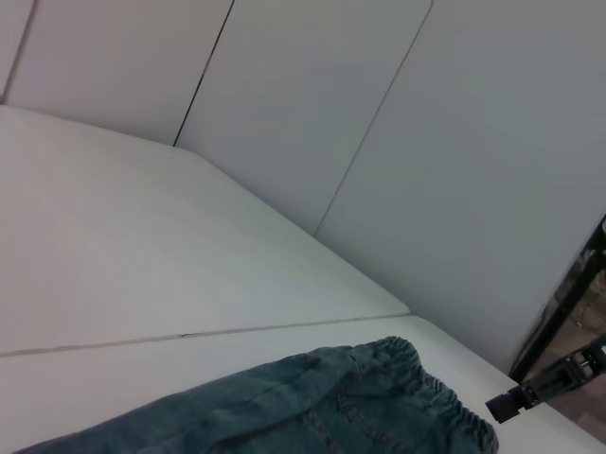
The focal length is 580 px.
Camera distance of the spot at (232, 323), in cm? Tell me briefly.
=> About 56.6 cm.
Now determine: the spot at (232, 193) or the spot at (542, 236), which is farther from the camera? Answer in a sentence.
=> The spot at (232, 193) sits farther back.
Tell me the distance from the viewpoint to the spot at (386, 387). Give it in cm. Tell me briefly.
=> Estimated at 51.8 cm.
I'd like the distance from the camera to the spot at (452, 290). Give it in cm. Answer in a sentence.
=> I'd say 90.4 cm.
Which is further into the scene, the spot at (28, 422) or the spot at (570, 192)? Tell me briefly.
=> Farther: the spot at (570, 192)
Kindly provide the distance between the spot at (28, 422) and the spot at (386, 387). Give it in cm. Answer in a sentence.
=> It's about 29.9 cm.
